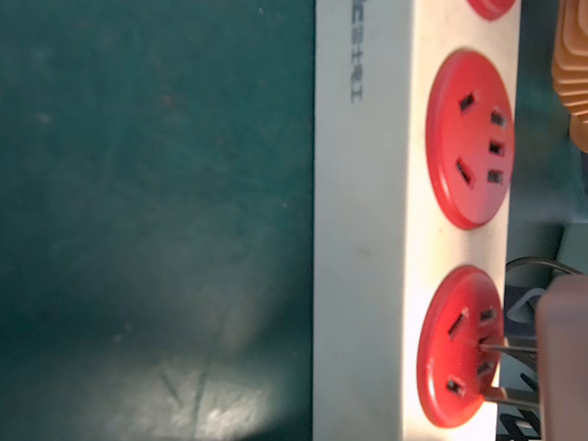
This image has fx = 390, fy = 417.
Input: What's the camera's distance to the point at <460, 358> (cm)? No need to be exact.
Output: 8 centimetres
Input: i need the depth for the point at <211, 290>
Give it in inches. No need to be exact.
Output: 3 inches
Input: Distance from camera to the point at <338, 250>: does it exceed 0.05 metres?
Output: yes
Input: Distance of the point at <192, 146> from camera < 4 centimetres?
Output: no
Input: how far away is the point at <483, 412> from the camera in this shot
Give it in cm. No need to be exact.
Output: 9 centimetres
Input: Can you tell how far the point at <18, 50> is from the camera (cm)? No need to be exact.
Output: 6 centimetres
